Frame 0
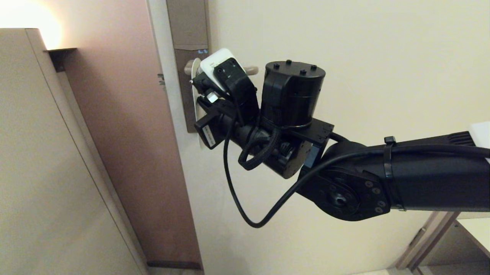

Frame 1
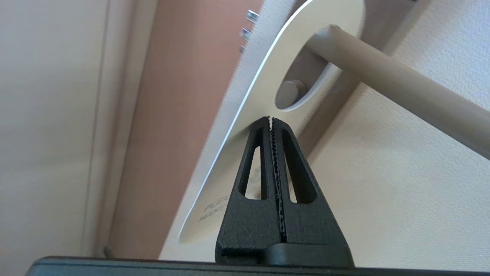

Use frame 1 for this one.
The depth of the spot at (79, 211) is 61.4 centimeters.
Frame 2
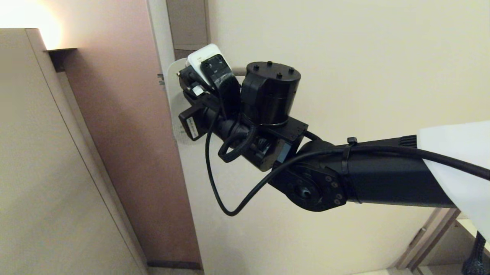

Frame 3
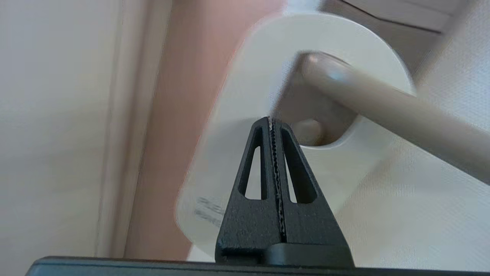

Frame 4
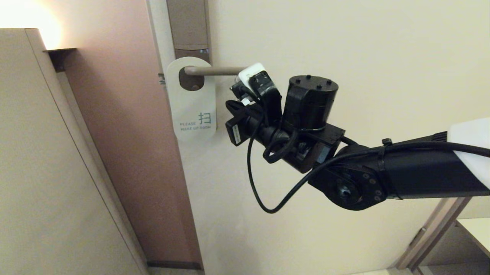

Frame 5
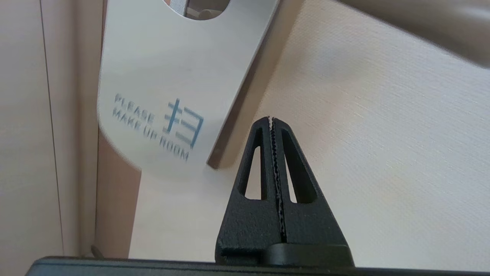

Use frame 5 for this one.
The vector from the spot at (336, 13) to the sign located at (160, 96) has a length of 10.5 centimeters.
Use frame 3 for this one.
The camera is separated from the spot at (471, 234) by 13.5 centimeters.
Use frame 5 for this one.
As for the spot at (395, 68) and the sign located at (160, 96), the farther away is the sign located at (160, 96).
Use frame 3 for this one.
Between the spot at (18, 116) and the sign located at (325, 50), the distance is 43.3 centimeters.
